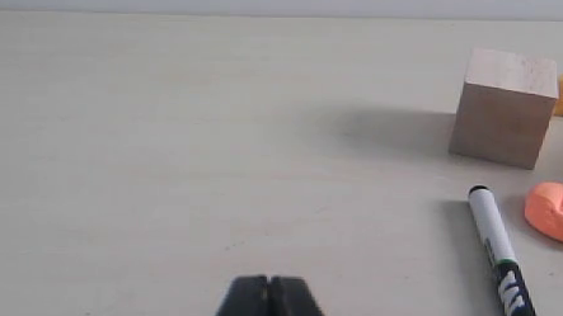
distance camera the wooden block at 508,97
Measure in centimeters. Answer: 42.8 cm
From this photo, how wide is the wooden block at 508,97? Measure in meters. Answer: 0.060 m
